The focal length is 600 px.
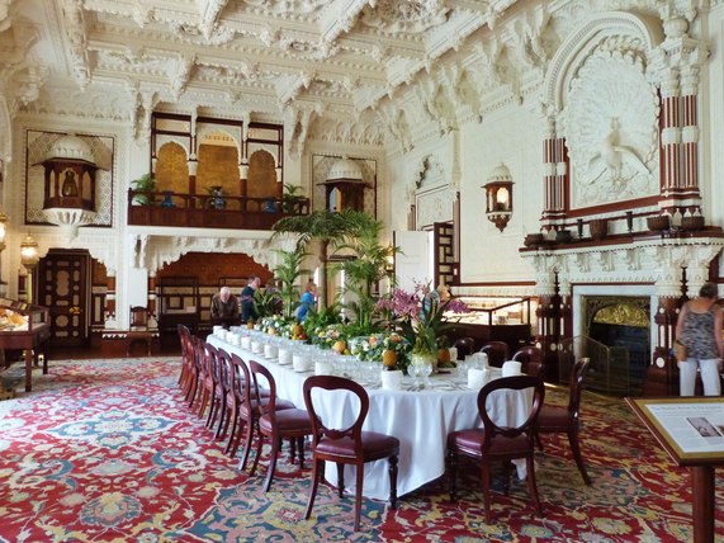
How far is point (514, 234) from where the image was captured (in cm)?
1077

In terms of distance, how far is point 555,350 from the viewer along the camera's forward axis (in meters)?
9.39

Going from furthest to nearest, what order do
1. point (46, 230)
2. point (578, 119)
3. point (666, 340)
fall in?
point (46, 230) > point (578, 119) > point (666, 340)

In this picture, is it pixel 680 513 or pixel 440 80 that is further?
pixel 440 80

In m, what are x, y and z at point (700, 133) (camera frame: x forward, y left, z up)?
(7.24, -4.06, 1.65)

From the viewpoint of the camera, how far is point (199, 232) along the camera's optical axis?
539 inches

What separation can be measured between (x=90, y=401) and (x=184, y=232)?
640 cm

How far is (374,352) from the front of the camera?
5041 millimetres

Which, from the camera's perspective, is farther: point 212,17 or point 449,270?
point 449,270

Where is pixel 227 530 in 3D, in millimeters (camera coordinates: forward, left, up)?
(3655, 822, -1586)

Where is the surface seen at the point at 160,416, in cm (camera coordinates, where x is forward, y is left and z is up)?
(690, 233, -168)

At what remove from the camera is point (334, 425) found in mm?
4134

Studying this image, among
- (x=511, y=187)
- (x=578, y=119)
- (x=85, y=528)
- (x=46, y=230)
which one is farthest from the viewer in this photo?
(x=46, y=230)

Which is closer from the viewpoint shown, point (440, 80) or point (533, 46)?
point (533, 46)

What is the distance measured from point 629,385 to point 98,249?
1114cm

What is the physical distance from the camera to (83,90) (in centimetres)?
1279

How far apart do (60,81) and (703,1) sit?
1176 cm

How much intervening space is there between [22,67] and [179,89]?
3011 millimetres

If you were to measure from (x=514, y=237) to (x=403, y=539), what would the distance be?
313 inches

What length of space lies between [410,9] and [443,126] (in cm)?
325

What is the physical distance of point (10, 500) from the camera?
164 inches

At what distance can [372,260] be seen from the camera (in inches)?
390

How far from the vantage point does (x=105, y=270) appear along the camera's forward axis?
14.8m
